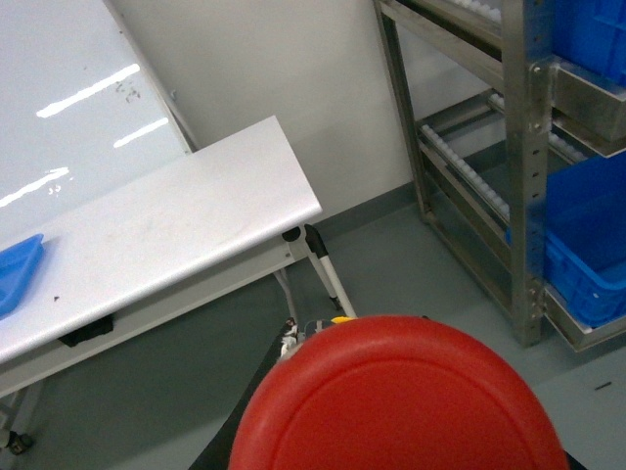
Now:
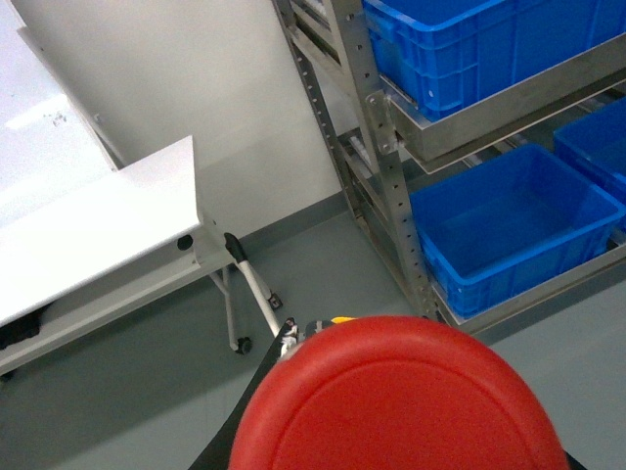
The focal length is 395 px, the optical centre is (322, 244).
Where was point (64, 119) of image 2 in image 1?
[137, 95]
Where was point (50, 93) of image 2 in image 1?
[125, 66]
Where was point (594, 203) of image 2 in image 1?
out of view
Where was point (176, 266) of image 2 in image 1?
[267, 260]
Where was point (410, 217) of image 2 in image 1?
[540, 211]
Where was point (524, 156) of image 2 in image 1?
out of view
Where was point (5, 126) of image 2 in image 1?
[76, 102]
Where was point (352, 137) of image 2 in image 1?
[424, 126]
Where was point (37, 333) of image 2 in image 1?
[111, 329]
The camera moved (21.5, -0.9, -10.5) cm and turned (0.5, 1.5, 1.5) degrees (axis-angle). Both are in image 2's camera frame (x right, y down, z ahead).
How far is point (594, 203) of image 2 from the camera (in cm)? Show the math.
Same point in image 1: out of view, so can't triangulate
Estimated depth ≈ 94.7 cm
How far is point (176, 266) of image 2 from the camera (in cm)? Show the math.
Same point in image 1: (267, 260)
Lens distortion: small
Corrected for the turn = (267, 260) rotated by (-0.5, -1.5, -1.5) degrees = (257, 265)
Disparity in x = 257 − 176 = 81 px
Pixels from centre = 257 − 322 = -65 px
Depth = (focal length × move right − pixels from centre × move ahead) / disparity = (395 × 21.5 − (-65) × (-10.5)) / 81 = (8492.5 − 682.5) / 81 = 7810 / 81 = 96.4 cm
